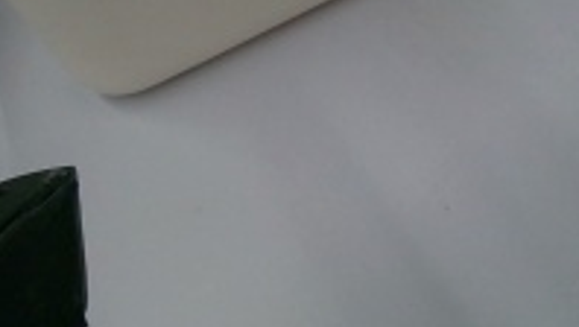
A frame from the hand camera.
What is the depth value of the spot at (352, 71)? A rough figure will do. roughly 30 cm
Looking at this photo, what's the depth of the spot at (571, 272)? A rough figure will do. roughly 23 cm
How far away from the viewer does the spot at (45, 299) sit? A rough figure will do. roughly 8 cm
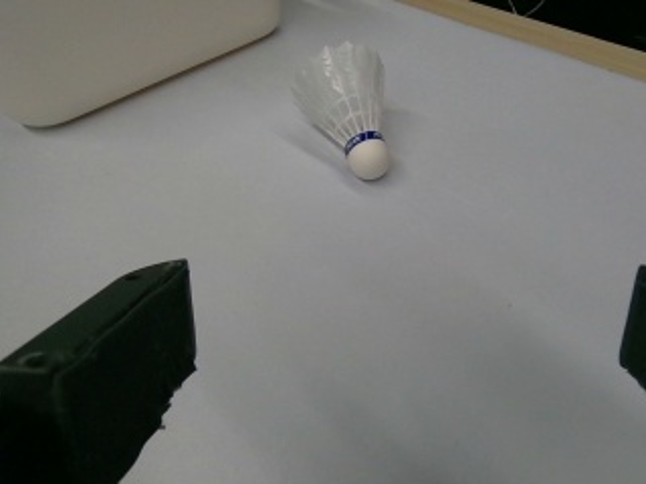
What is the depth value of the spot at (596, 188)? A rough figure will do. roughly 24 cm
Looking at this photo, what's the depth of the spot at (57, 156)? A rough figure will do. roughly 32 cm
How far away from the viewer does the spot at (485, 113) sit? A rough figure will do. roughly 30 cm
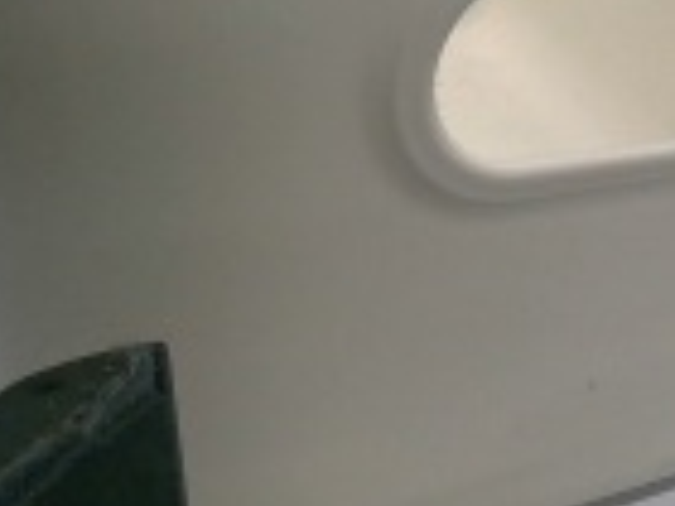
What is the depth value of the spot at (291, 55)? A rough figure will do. roughly 12 cm
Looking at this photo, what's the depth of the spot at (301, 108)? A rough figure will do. roughly 12 cm
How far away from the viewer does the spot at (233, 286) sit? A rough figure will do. roughly 14 cm
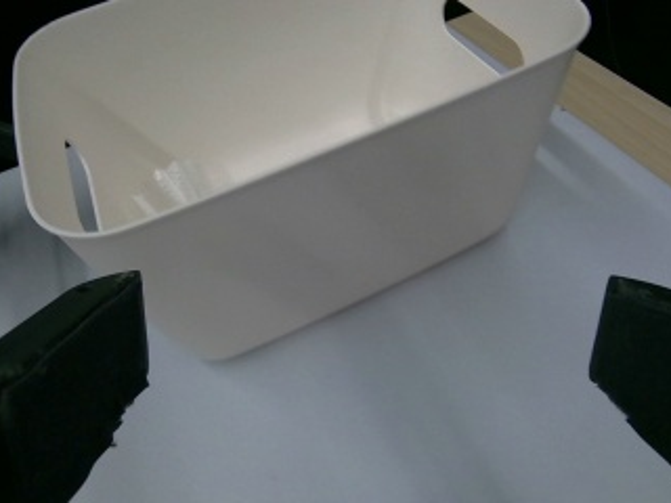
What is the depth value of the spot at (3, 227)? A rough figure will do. roughly 38 cm
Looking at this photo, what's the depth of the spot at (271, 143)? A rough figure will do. roughly 37 cm
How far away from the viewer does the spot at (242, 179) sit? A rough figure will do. roughly 37 cm
